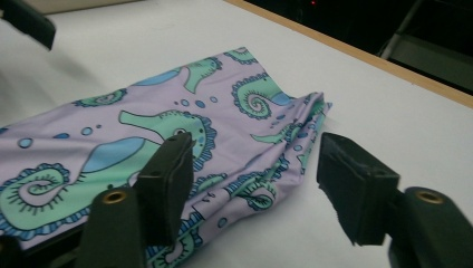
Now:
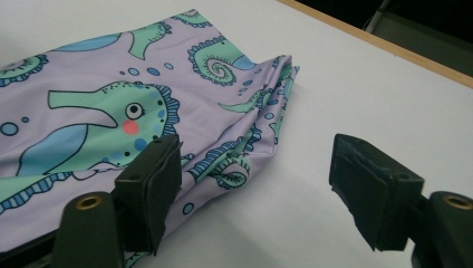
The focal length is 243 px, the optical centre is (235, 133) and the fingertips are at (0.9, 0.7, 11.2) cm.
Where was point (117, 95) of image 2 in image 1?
[169, 121]
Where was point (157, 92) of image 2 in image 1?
[200, 122]
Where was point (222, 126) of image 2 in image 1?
[251, 155]
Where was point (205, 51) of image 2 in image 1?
[248, 87]
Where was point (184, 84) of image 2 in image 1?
[223, 116]
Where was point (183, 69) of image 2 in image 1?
[225, 102]
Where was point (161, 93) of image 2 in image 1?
[203, 123]
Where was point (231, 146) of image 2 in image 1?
[260, 174]
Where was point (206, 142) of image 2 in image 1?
[237, 167]
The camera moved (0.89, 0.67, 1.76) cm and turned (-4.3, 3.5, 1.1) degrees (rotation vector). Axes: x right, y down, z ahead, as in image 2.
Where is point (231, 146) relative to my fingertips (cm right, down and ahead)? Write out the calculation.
Match in image 1: (260, 174)
Lens distortion: small
Without the rotation = (260, 174) rotated by (4.3, -3.5, -1.1) degrees = (245, 155)
Disparity in x = 245 - 231 = 14 px
Pixels from centre = 245 - 235 = 10 px
Depth = (focal length * move right - pixels from centre * move ahead) / disparity = (243 * 0.89 - 10 * 1.76) / 14 = (216.27 - 17.6) / 14 = 198.67 / 14 = 14.2 cm
Right of the camera = (x - centre x) * depth / focal length = (231 - 235) * 14.2 / 243 = -0.2 cm
Down from the camera = (y - centre y) * depth / focal length = (146 - 133) * 14.2 / 243 = 0.8 cm
Offset = (right, down, depth) - fingertips = (-0.2, 0.8, 14.2) - (0.9, 0.7, 11.2) = (-1.1, 0.1, 3.0) cm
Between the fingers? no
